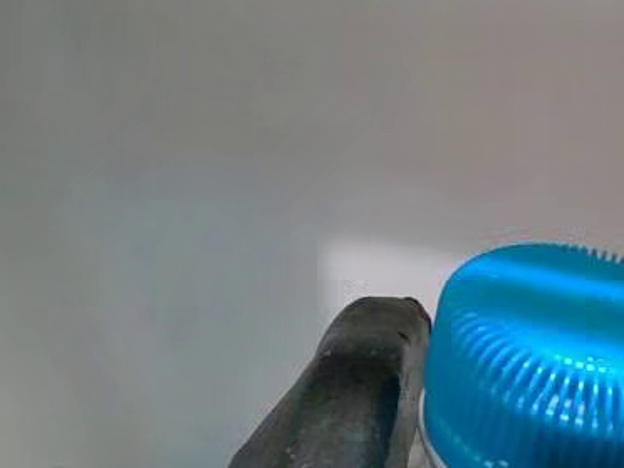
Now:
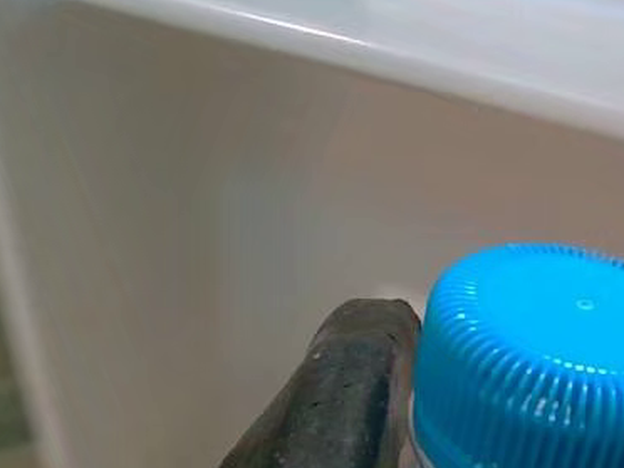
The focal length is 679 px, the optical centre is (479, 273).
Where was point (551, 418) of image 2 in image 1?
moved
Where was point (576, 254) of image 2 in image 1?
moved
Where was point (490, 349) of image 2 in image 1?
moved
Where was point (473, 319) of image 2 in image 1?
moved
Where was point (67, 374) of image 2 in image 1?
out of view
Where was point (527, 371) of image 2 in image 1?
moved
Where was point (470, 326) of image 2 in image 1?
moved
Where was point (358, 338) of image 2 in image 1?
on the gripper
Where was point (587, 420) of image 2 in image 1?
moved
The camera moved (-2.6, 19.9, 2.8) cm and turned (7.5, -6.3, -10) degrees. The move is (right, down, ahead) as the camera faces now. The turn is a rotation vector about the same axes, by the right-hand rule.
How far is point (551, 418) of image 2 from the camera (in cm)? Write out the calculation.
In image 1: it moved, so can't triangulate
Estimated depth ≈ 6.0 cm
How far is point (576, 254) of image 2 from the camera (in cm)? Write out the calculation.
In image 1: it moved, so can't triangulate
Estimated depth ≈ 8.2 cm
